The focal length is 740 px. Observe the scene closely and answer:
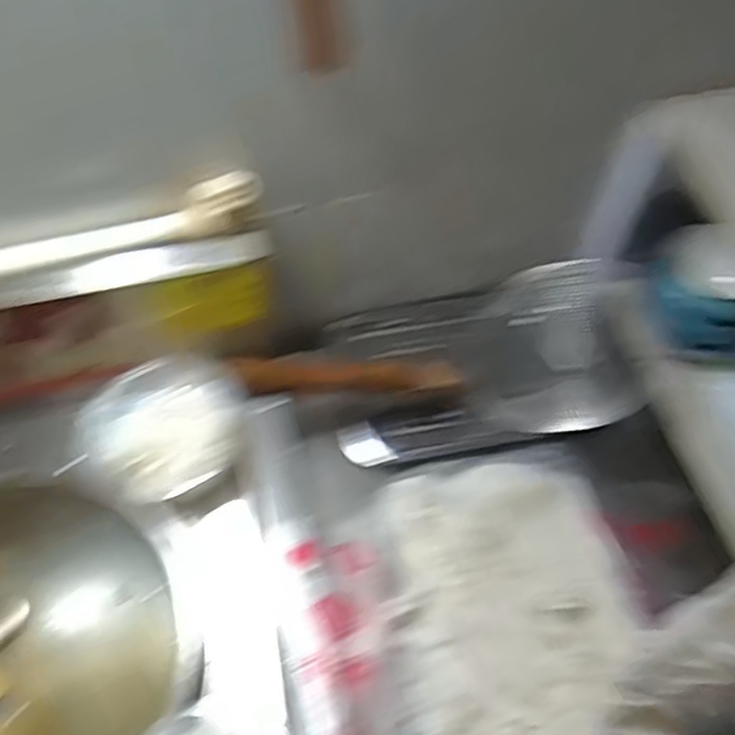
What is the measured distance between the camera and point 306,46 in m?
0.612

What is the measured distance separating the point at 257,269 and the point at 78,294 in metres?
0.161

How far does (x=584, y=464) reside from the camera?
78.1 cm

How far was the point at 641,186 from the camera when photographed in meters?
0.797

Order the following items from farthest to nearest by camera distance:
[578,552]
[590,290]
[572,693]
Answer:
[590,290] > [578,552] > [572,693]

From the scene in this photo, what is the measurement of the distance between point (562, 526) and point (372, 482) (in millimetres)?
200

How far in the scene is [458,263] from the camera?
84.7 cm

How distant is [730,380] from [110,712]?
79.6 cm

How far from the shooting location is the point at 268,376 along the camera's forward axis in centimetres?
79.1

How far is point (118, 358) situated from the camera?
2.336ft

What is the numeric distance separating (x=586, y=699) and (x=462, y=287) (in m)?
0.448

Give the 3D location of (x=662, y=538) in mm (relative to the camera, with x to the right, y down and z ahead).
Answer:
(290, 170, 734)

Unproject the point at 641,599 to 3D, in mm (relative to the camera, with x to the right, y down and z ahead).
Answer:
(258, 220, 695)

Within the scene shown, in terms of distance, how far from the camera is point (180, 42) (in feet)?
2.945

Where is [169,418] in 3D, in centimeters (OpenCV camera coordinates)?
(-18.6, 4.9, 68.5)

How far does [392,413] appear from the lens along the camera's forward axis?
0.825m

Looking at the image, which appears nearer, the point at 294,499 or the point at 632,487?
the point at 294,499

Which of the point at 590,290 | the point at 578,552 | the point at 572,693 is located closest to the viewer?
the point at 572,693

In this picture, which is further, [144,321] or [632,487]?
[632,487]

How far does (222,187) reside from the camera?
2.236 ft

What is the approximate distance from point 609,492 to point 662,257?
0.846 feet

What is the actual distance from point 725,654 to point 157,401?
50.5 cm

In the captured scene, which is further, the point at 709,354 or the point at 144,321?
the point at 709,354
